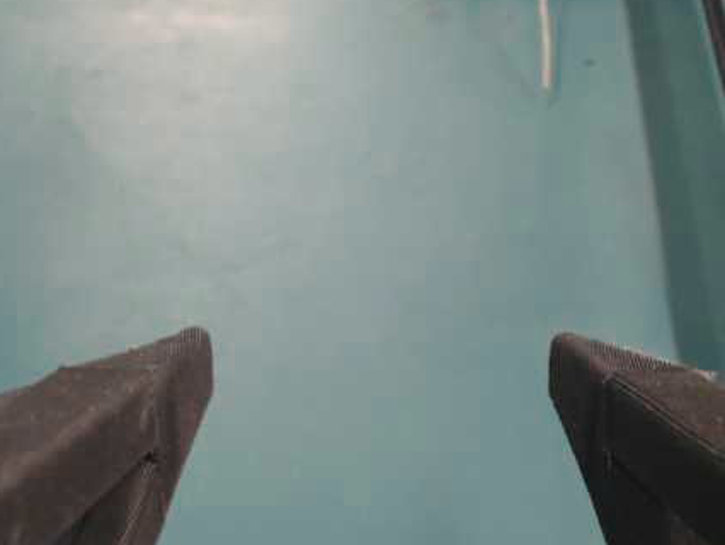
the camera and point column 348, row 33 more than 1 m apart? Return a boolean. false
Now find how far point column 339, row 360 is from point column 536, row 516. about 0.082 m
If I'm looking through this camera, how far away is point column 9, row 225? about 0.392 m
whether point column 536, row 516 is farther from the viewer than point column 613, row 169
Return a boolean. false
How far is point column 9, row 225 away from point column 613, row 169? about 0.227 m
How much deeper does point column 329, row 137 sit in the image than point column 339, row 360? about 0.079 m
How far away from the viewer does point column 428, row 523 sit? about 0.310 m
